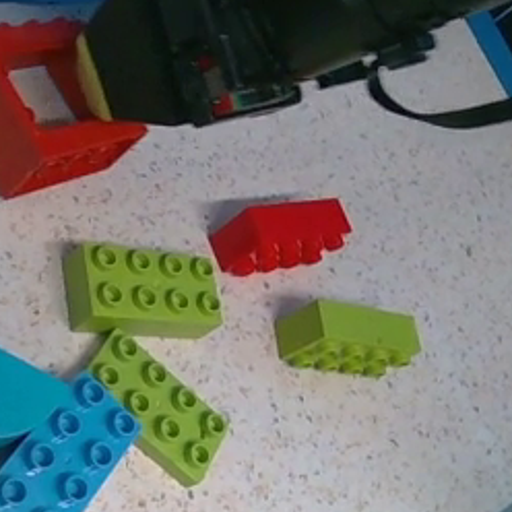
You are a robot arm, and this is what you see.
- If this photo were rotated 90 degrees clockwise, would the blue brick at (44, 488) end up above or below the lime green lego at (180, 436)?
- above
- Moving your eyes downward from the top of the picture, which do you hit first: the lime green lego at (180, 436) or the red lego at (267, 236)?
- the red lego
- If sunlight bounced off a mirror at the lime green lego at (180, 436) and landed on the blue brick at (44, 488), which way in the frame would the reflected light travel, right or left?
- left
